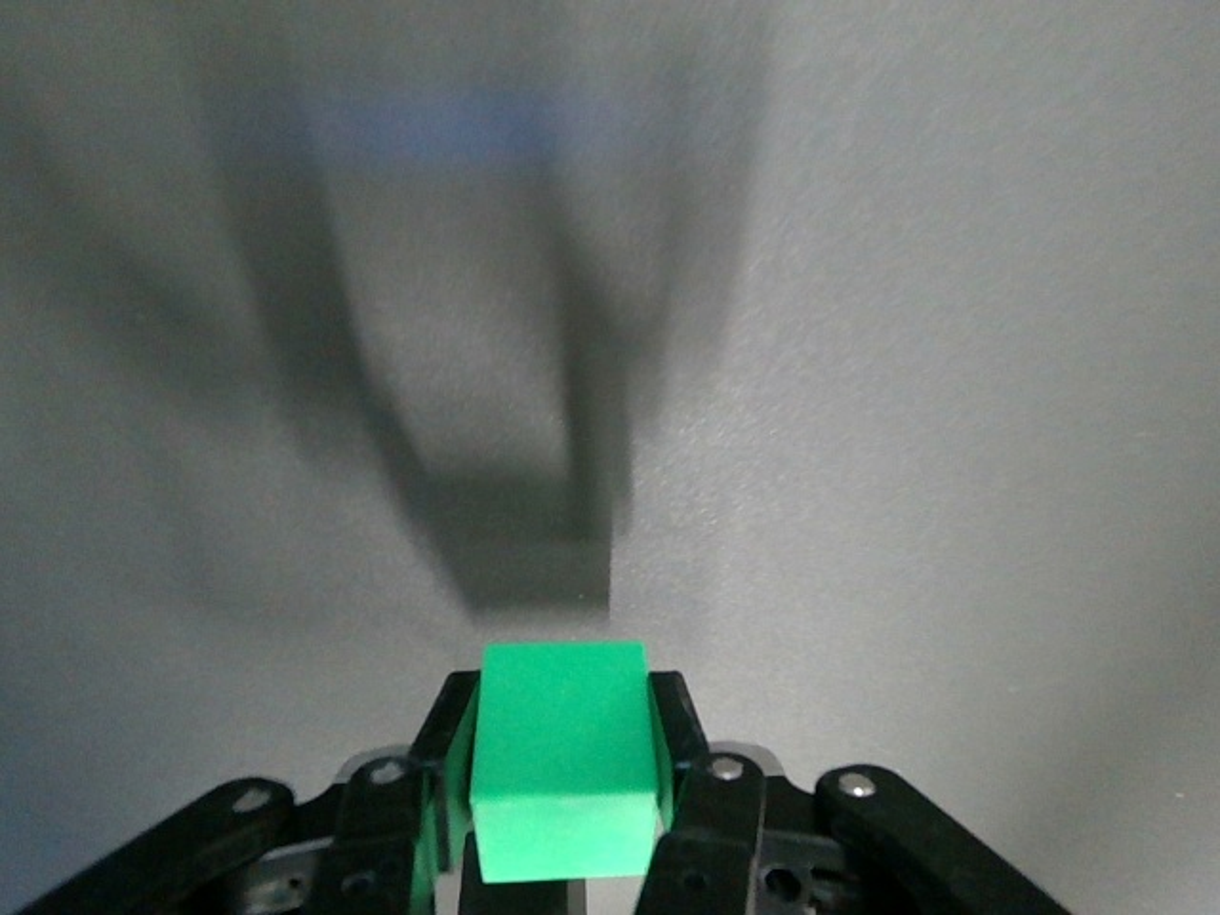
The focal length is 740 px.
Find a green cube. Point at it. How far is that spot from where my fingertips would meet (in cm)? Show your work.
Where the fingertips would meet: pixel (569, 745), depth ≈ 16.4 cm
Green cube: pixel (565, 757), depth ≈ 14.0 cm
Forward = object depth − fingertip depth = 14.0 − 16.4 = -2.4 cm
Right of the fingertips ≈ 0.1 cm
Down from the fingertips ≈ -0.7 cm
Total distance = √(forward² + right² + down²) = √((-2.4)² + 0.1² + (-0.7)²) = 2.5 cm
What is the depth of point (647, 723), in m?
0.146
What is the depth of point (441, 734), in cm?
13.3
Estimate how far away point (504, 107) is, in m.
0.117
